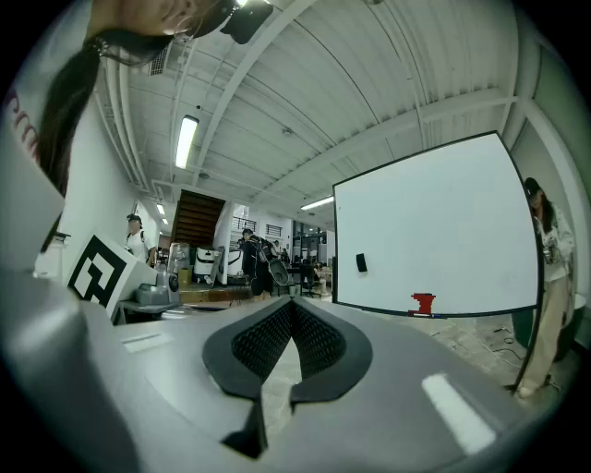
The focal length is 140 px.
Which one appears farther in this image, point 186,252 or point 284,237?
point 284,237

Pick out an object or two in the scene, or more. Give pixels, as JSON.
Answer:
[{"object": "whiteboard", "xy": [433, 231]}]

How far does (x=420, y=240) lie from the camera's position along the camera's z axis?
1.774ft

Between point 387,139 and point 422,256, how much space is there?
1914 mm

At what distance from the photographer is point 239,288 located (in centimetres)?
302.1

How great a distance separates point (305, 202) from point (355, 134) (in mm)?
2288

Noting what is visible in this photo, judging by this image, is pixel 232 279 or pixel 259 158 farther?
pixel 232 279

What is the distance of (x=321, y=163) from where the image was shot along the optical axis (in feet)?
6.705

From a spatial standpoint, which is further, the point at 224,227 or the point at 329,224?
the point at 329,224

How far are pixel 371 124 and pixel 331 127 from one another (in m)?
0.537

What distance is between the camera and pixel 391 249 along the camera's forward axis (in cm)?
64.5

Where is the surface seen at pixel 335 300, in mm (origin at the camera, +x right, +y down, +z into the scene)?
(259, 444, 842)

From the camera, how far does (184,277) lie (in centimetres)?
245.9

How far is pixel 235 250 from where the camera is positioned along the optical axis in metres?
3.479

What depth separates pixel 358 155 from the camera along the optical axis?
200.5 centimetres

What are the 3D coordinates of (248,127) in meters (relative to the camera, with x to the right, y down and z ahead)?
(-0.631, -1.404, 1.560)

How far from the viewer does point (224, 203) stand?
3.720 m

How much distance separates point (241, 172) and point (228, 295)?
2670 millimetres
